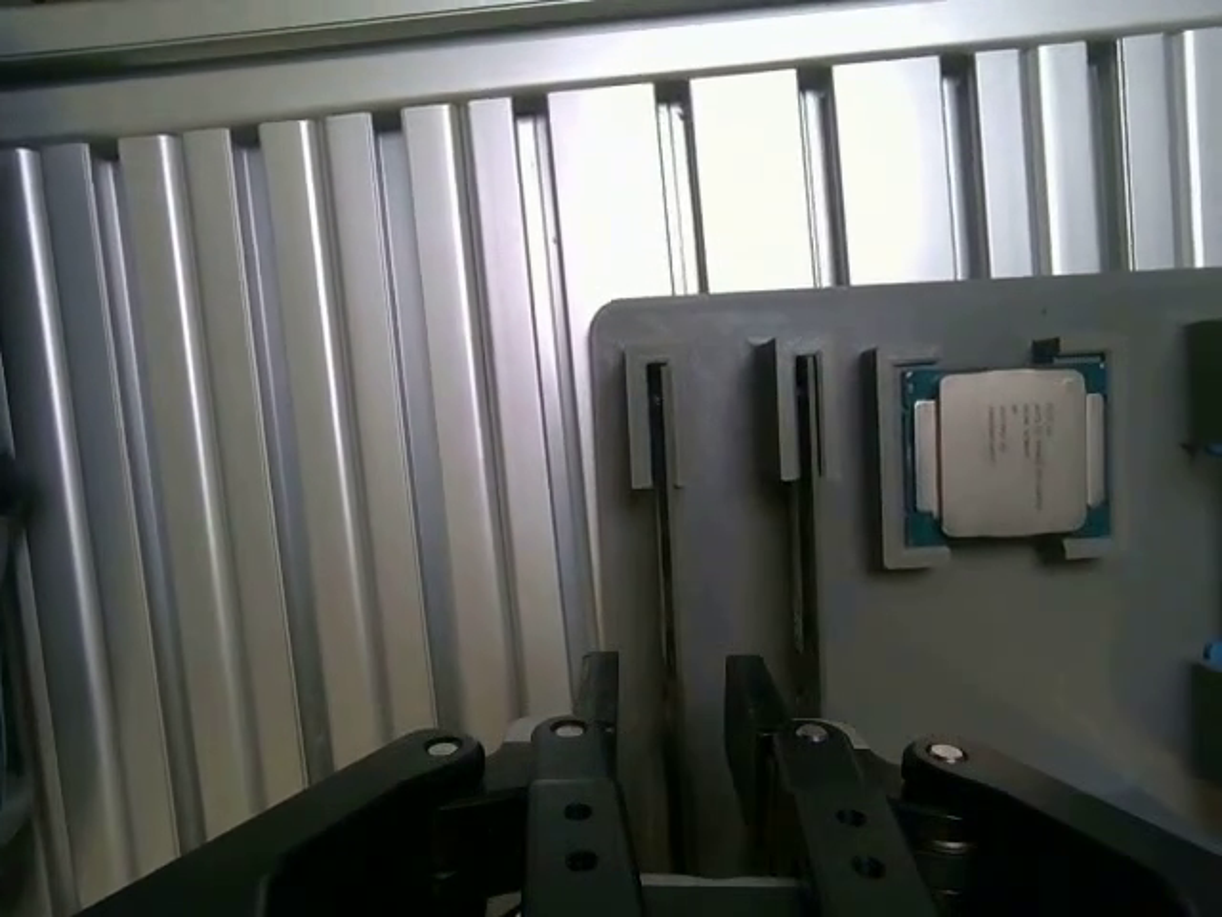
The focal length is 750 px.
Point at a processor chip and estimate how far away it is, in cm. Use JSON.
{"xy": [1012, 425], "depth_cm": 19.0}
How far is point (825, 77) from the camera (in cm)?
21.1
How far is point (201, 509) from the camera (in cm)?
21.8
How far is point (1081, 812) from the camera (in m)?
0.087
